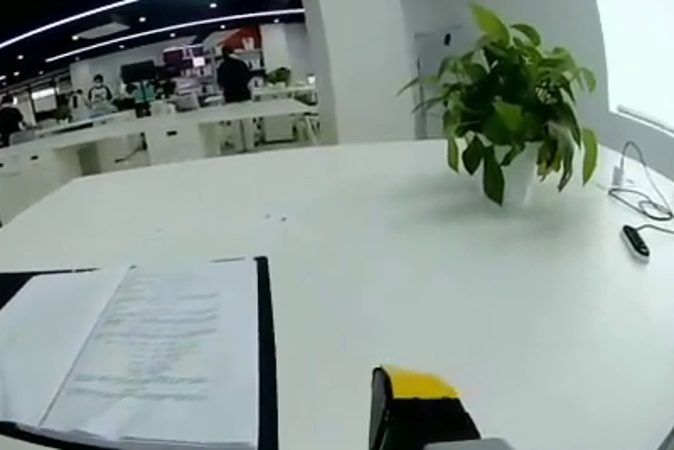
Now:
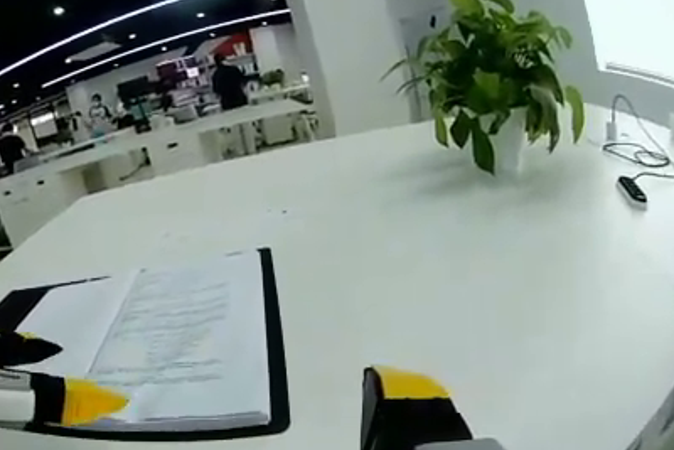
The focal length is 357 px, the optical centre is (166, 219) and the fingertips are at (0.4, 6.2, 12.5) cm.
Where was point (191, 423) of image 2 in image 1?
[174, 447]
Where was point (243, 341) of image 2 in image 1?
[233, 360]
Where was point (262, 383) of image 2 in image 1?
[250, 410]
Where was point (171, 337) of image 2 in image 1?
[157, 347]
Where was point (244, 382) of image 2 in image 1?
[231, 407]
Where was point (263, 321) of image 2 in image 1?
[256, 339]
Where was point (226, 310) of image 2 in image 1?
[217, 324]
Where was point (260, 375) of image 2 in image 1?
[249, 400]
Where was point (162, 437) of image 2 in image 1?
out of view
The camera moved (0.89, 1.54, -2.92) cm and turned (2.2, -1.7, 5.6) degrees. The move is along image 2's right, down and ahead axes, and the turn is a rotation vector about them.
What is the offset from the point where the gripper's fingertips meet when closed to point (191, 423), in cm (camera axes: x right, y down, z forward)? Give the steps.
Match in image 1: (174, 447)
Lens distortion: too large to triangulate
Estimated depth ≈ 25.2 cm
Right of the camera ≈ 2.0 cm
Down from the camera ≈ 16.4 cm
Offset = (right, down, depth) - fingertips = (2.0, 16.4, 25.2) - (0.4, 6.2, 12.5) = (1.6, 10.2, 12.7) cm
Is that point where the fingertips would close? no
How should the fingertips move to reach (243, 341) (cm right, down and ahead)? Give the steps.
Match in image 1: (233, 360)
Lens distortion: too large to triangulate
Estimated depth ≈ 32.5 cm
Right of the camera ≈ 7.4 cm
Down from the camera ≈ 11.7 cm
Offset = (right, down, depth) - fingertips = (7.4, 11.7, 32.5) - (0.4, 6.2, 12.5) = (7.0, 5.5, 20.0) cm
Is that point where the fingertips would close? no
